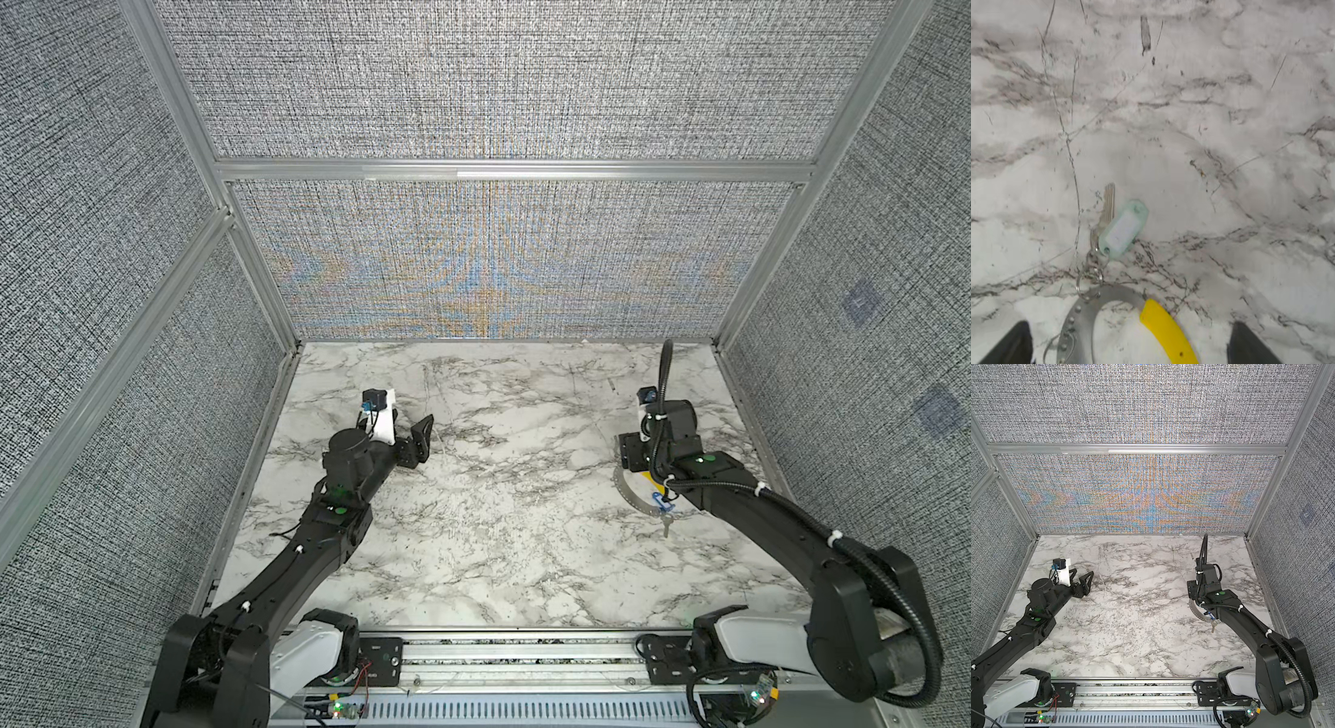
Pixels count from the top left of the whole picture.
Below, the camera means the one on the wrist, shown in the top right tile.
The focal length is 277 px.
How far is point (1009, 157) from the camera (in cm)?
22.5
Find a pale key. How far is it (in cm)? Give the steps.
Pixel: (1107, 209)
Edges: (1094, 250), (1114, 185)
Apparent size = sqrt((1114 - 1094)**2 + (250 - 185)**2) = 68 px
Real size ~ 5.1 cm
Distance = focal length * real size / apparent size = 277 * 5.1 / 68 = 20.8 cm
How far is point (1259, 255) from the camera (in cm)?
23.1
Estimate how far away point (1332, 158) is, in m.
0.270
